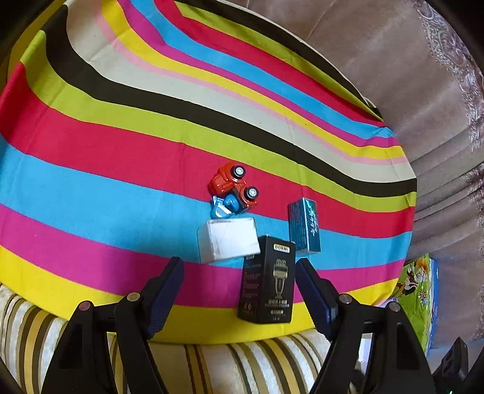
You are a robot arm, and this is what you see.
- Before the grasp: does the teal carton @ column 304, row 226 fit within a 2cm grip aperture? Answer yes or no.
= No
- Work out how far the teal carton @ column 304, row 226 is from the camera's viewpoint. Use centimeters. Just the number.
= 21.3
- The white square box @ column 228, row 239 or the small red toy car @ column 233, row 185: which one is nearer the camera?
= white square box
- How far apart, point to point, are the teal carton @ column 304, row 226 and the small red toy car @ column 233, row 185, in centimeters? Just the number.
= 9.9
